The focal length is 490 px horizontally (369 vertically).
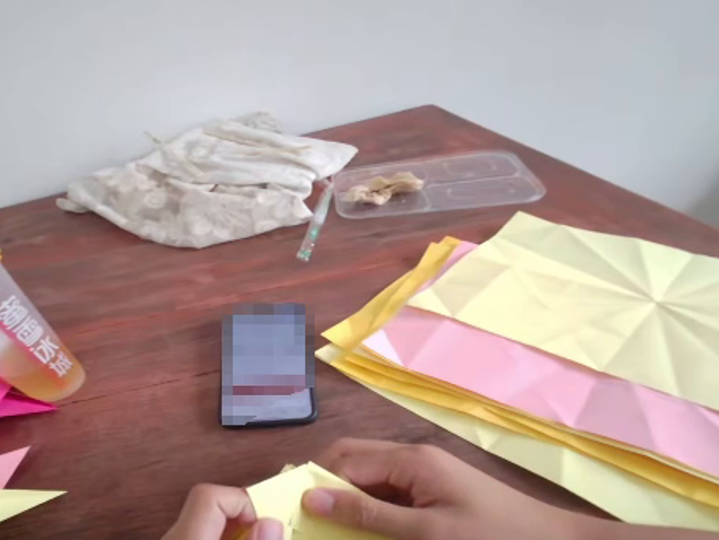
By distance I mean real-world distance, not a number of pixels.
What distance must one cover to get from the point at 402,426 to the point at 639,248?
1.006 ft

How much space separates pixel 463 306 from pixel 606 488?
0.596ft

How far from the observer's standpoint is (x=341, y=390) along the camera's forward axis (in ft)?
1.234

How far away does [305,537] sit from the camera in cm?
23.7

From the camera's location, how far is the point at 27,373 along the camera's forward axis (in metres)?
0.342

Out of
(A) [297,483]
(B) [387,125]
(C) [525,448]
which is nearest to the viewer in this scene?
(A) [297,483]

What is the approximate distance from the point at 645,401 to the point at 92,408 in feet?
1.286

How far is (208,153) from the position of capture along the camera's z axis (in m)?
0.676

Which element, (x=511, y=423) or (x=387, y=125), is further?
(x=387, y=125)

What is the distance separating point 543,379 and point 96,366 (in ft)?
1.180

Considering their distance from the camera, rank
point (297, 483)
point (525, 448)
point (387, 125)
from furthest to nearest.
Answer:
point (387, 125), point (525, 448), point (297, 483)

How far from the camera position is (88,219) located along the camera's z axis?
0.645 m

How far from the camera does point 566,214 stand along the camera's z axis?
1.914 feet

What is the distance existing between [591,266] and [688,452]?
21.0cm

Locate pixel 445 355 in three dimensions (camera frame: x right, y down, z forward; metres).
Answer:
(0.059, 0.085, 0.383)

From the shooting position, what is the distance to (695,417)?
1.139 ft

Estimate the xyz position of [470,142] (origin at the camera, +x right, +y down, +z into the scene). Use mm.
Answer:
(133, -221, 744)

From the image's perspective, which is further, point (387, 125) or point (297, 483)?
point (387, 125)

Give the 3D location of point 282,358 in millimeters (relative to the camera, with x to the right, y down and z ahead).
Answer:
(-63, 95, 388)

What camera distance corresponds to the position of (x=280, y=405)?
13.56 inches

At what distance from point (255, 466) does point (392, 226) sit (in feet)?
1.202

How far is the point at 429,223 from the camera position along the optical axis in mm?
577
